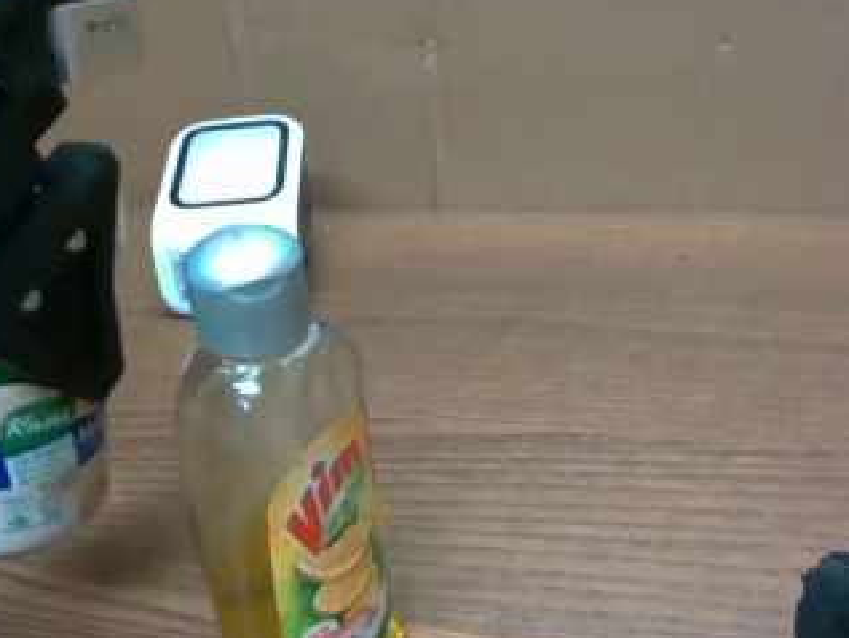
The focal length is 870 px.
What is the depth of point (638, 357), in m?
0.447
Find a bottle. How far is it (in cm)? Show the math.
Location: (290, 524)
Opposite edges: (190, 499), (373, 470)
Span in the image = √((373 - 190)² + (499 - 470)²) = 185 px
Real span ≈ 5.1 cm
Depth = focal length × real span / span in the image = 870 × 5.1 / 185 = 24.0 cm
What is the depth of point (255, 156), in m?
0.553
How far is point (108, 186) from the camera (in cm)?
23.6
